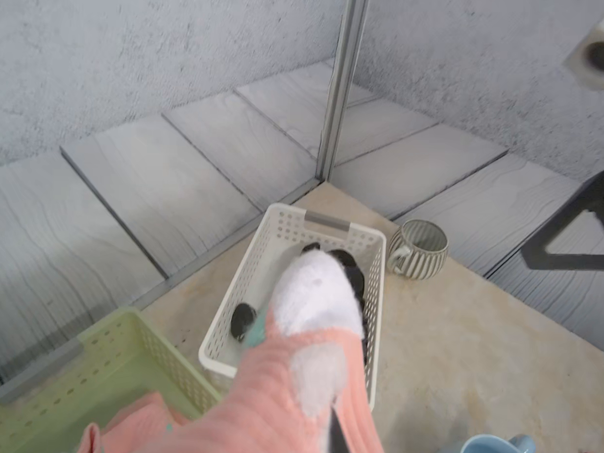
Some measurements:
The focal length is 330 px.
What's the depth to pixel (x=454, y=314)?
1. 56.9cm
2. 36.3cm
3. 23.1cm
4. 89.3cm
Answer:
1
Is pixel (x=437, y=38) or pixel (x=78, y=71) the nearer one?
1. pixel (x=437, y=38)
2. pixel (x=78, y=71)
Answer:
2
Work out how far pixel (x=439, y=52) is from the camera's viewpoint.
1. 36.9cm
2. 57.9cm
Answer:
2
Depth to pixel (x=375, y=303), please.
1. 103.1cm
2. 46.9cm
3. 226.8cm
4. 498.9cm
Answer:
2
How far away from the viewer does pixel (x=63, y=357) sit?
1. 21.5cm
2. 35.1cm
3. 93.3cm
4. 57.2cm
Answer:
2
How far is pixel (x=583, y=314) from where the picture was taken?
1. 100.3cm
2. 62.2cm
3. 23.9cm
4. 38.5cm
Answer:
2
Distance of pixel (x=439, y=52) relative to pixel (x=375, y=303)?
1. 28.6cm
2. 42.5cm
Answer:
2
